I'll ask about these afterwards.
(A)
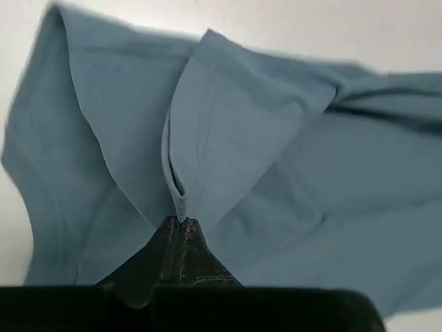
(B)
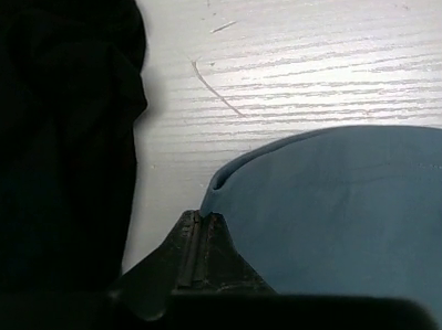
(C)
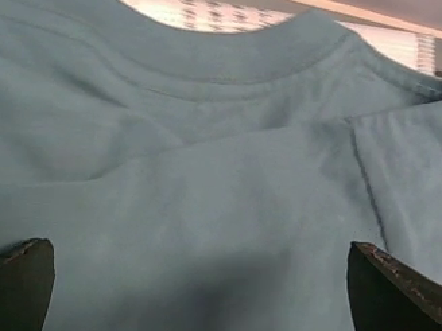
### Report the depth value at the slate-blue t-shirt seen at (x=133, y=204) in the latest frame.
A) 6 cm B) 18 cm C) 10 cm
B)

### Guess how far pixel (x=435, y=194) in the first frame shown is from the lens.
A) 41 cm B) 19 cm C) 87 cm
A)

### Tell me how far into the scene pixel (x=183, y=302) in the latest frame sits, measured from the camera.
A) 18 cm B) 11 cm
A)

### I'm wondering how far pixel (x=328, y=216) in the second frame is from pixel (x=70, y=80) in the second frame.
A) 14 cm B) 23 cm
A)

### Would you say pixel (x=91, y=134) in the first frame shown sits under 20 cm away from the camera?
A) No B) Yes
A)

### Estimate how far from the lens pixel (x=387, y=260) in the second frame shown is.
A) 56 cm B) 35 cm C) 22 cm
C)

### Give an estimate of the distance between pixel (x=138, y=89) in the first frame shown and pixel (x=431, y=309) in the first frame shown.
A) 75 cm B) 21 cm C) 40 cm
C)

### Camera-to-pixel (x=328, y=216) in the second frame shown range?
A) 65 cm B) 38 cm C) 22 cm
C)

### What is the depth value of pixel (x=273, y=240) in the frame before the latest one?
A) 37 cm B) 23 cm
B)

